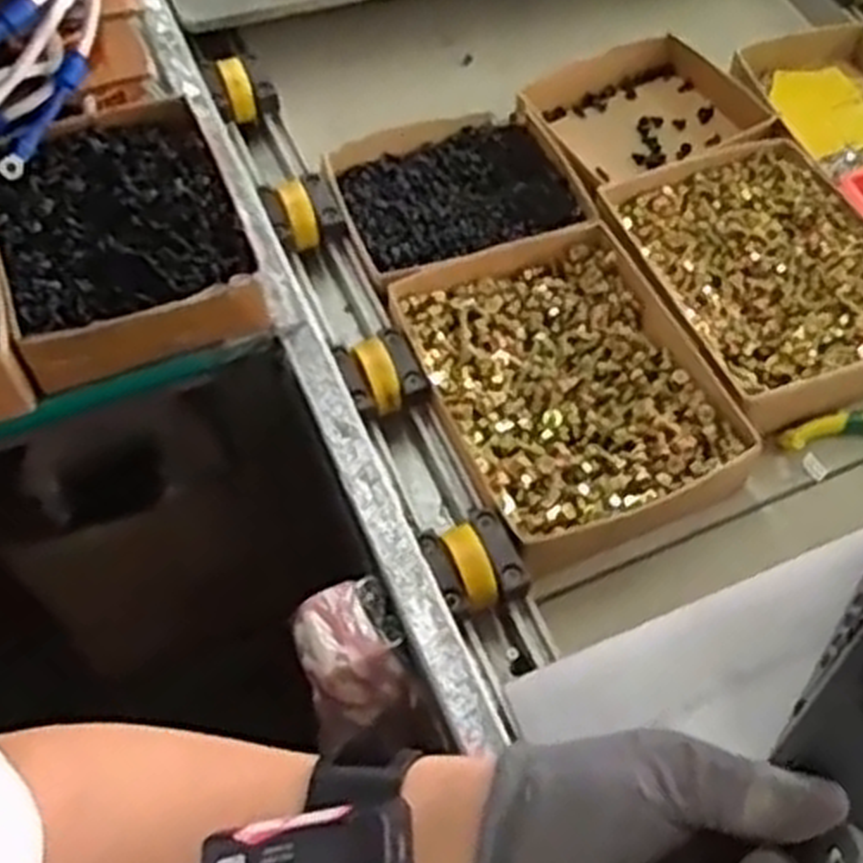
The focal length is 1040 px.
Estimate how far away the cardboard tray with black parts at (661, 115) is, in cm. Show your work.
Opposite edges: (517, 104), (772, 127)
True size: about 21.1 cm
Apparent size = sqrt((772 - 517)^2 + (127 - 104)^2) = 256 px
Distance from the camera = focal length * true size / apparent size = 1040 * 21.1 / 256 = 85.7 cm
